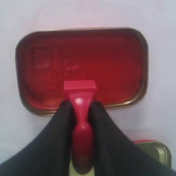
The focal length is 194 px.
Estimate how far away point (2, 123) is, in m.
0.208
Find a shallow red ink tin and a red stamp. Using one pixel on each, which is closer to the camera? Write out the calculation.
Shallow red ink tin: pixel (81, 62), depth ~ 20.4 cm
Red stamp: pixel (79, 90), depth ~ 11.3 cm
Depths: 11.3 < 20.4
Answer: red stamp
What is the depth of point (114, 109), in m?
0.211
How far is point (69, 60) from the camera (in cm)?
20.2
